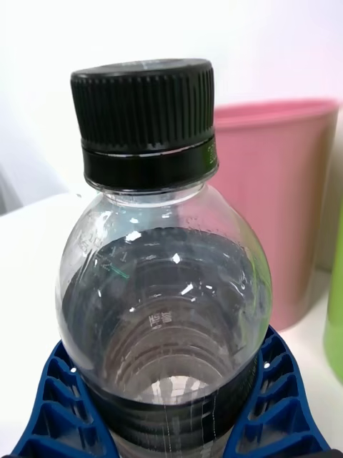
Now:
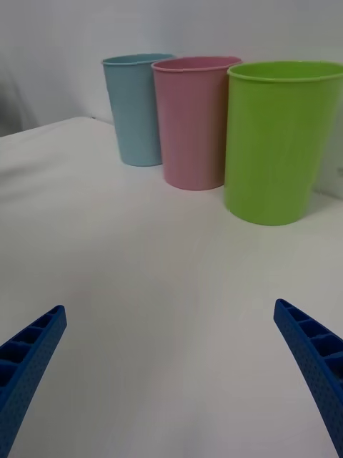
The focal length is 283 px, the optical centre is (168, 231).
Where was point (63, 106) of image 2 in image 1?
[45, 186]
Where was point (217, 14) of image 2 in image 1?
[262, 41]
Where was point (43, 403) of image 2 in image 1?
out of view
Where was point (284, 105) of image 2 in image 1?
out of view
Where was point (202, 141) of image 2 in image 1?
[275, 255]
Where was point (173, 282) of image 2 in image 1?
out of view
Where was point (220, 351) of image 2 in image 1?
out of view
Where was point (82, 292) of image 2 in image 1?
out of view
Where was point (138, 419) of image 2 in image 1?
out of view
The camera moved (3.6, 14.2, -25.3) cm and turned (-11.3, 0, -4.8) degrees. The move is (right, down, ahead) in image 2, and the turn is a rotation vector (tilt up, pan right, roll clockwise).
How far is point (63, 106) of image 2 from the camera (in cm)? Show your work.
Match in image 1: (45, 186)
Lens distortion: small
Without the rotation = (45, 186) rotated by (11.3, 0, 4.8) degrees = (45, 115)
Shift in x = 45 - 63 = -18 px
Pixels from centre = 45 - 168 = -123 px
Depth = (focal length * move right - pixels from centre * move ahead) / shift = (283 * 3.6 - (-123) * (-25.3)) / (-18) = (1018.8 - 3111.9) / (-18) = -2093.1 / (-18) = 116.3 cm
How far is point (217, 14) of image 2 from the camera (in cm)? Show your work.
Match in image 1: (262, 41)
Lens distortion: too large to triangulate
Estimated depth: about 52.4 cm
